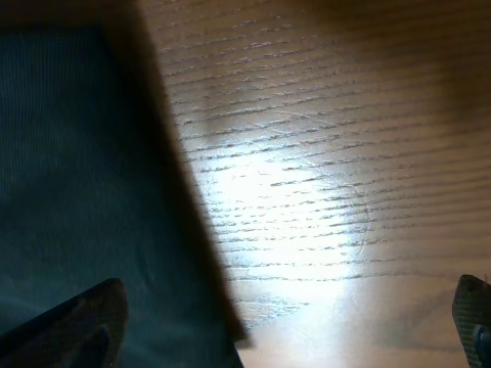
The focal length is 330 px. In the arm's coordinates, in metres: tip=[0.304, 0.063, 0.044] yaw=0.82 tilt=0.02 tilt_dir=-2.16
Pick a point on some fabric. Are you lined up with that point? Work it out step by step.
Fabric: at (69, 223)
Spot straight below the gripper: (291, 207)
Offset right in the image ≈ -0.094 m
Offset up in the image ≈ -0.003 m
Image right, in the arm's axes = (cos(yaw), sin(yaw)) = (cos(0.82), sin(0.82)) = (0.682, 0.731)
Image up, in the arm's axes = (-sin(yaw), cos(yaw)) = (-0.731, 0.682)
Move = offset right × image right + offset up × image up = -0.094 × (0.682, 0.731) + (-0.003) × (-0.731, 0.682) = (-0.062, -0.071) m
Goal = tip + move = (0.304, 0.063) + (-0.062, -0.071) = (0.242, -0.008) m
Length of the move = √((-0.062)² + (-0.071)²) = 0.094 m
Lined up (within 0.02 m)? 0.094 ≥ 0.02, so no
